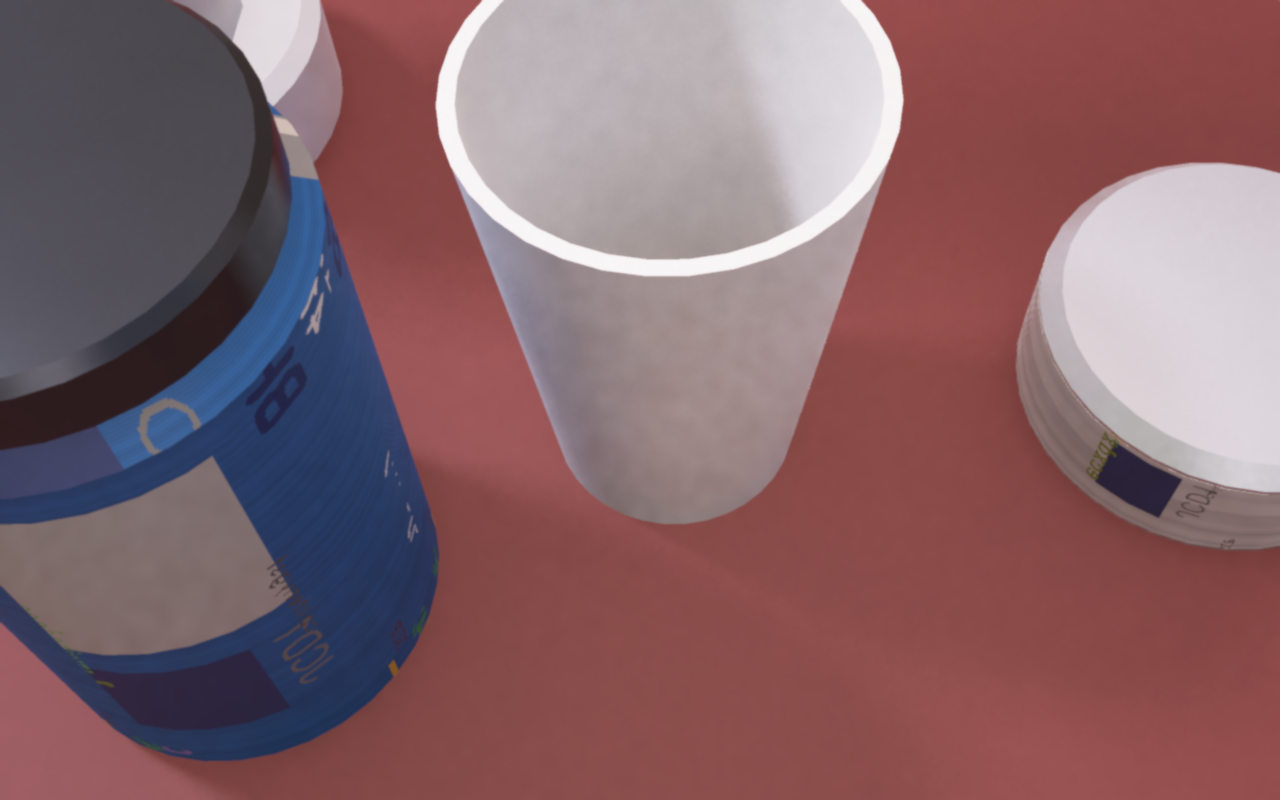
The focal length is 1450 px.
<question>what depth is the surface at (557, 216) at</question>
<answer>301 mm.</answer>
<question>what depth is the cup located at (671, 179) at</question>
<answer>309 mm.</answer>
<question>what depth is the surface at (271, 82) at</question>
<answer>350 mm.</answer>
